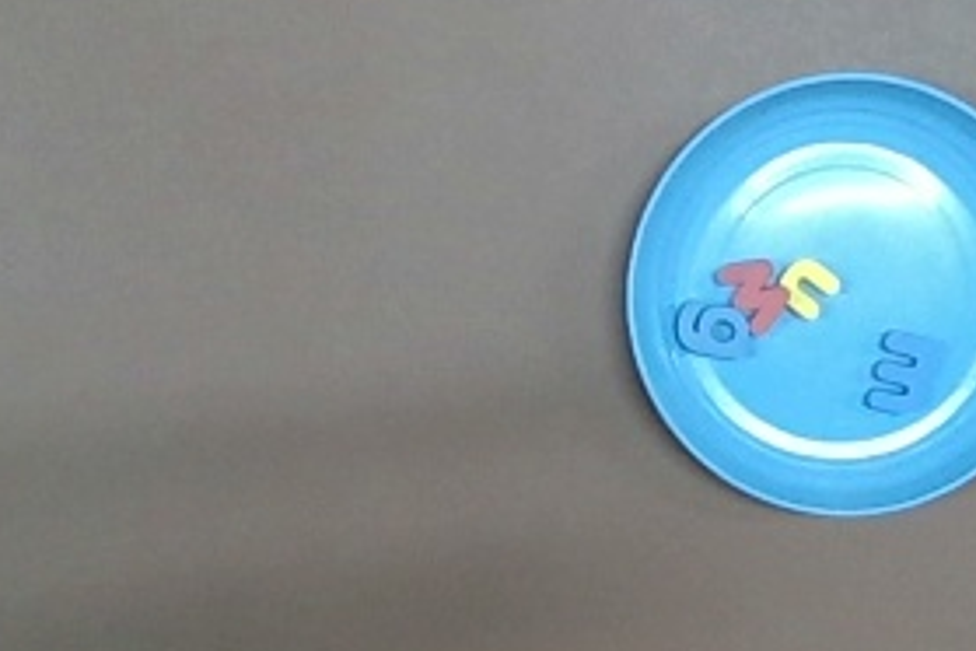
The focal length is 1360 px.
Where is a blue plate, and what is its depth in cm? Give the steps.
Pixel: (848, 285)
Edges: (848, 75), (848, 512)
Size in pixels = 512 - 75 = 437 px
Real size ~ 19.6 cm
Distance from the camera = focal length * real size / size in pixels = 1360 * 19.6 / 437 = 61.0 cm
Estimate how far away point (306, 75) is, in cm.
61.4
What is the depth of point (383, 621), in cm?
64.1
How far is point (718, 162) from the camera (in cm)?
60.5
